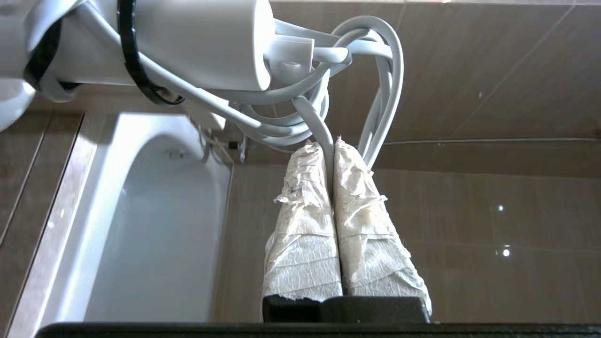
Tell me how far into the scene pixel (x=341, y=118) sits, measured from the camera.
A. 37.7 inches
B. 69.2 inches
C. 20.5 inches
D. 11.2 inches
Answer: A
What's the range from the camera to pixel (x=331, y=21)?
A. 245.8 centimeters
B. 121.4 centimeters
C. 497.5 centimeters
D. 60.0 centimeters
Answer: D
